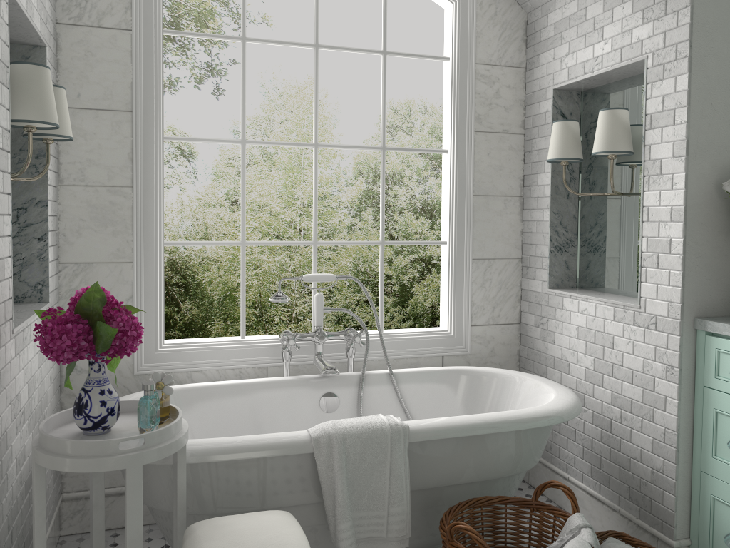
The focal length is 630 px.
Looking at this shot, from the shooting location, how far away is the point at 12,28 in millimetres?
2426

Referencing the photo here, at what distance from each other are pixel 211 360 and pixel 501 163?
1954mm

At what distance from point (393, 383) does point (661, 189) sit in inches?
60.9

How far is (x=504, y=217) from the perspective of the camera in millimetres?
3686

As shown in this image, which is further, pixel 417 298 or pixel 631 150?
pixel 417 298

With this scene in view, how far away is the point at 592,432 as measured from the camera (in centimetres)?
313

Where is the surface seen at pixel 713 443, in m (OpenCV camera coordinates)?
(1.40, 0.78, 2.53)

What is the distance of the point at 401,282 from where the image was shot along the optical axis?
899 centimetres

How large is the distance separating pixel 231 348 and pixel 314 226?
767 mm

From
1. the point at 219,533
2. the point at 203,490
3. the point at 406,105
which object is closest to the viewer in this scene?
the point at 219,533

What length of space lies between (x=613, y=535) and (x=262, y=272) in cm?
630

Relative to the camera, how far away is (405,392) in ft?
10.6

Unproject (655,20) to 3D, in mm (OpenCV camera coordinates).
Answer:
(1250, -977, 2719)

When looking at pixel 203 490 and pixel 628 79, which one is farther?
pixel 628 79

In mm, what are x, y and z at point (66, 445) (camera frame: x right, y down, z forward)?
(-833, 553, 1763)

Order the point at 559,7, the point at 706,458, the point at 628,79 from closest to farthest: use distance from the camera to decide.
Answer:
the point at 706,458, the point at 628,79, the point at 559,7

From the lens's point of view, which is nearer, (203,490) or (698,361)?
(203,490)

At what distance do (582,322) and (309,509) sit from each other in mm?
1661

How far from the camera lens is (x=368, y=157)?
8.76 metres

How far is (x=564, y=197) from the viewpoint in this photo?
348 centimetres

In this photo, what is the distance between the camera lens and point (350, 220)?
872 centimetres

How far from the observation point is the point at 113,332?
72.2 inches

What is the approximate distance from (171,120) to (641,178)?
6.44 metres
